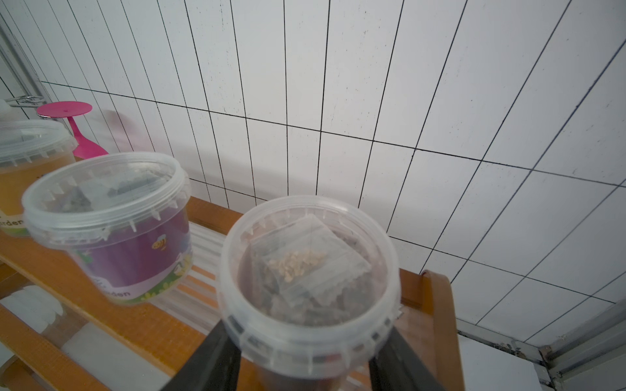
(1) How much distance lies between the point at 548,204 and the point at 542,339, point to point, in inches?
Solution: Around 10.5 in.
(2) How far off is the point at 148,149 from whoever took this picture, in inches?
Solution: Around 20.6 in.
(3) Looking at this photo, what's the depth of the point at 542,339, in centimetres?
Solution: Around 37.5 cm.
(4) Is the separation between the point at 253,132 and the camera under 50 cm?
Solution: Yes.
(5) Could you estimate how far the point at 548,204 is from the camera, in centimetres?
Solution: Around 26.9 cm.
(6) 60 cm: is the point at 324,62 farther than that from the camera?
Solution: No.
